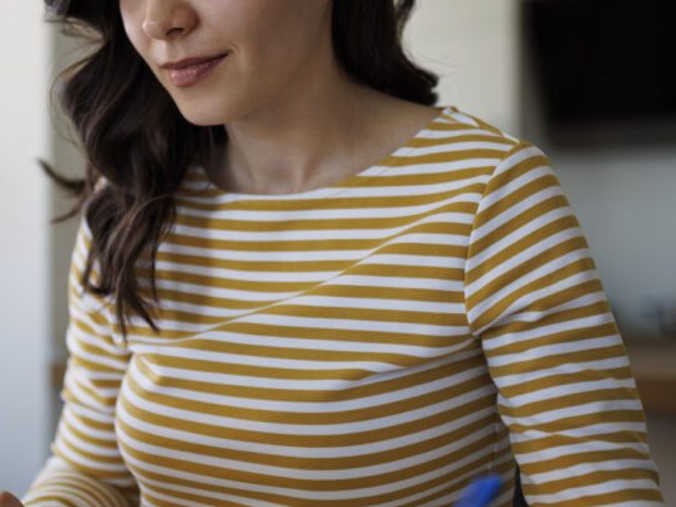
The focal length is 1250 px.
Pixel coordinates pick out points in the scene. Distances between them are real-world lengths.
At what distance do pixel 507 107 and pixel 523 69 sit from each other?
0.46 ft

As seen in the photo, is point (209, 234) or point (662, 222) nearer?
point (209, 234)

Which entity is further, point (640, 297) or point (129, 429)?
point (640, 297)

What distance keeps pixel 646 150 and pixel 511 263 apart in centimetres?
338

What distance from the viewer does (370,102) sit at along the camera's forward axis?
117cm

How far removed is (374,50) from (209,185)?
201 mm

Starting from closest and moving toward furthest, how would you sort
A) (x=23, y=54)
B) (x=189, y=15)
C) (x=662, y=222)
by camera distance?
(x=189, y=15)
(x=23, y=54)
(x=662, y=222)

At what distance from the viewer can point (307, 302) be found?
1.06 m

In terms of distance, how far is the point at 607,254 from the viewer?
4.34 metres

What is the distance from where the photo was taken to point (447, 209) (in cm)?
104

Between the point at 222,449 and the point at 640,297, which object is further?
the point at 640,297

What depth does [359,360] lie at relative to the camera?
104 centimetres

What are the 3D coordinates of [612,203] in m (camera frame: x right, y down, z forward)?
(0.92, -0.17, 4.31)

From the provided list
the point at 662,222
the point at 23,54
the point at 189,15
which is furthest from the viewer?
the point at 662,222

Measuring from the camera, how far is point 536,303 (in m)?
0.96

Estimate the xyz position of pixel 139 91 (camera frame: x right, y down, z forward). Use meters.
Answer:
(-0.20, -0.16, 1.23)

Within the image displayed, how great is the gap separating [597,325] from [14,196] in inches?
66.3

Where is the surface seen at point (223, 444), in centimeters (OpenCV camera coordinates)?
(-10, 16, 107)

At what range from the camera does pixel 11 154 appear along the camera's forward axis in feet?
7.91

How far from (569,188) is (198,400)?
11.4 ft

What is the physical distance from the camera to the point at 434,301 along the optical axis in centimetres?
102

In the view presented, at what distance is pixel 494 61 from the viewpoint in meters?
4.09

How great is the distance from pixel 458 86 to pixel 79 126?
2.91m
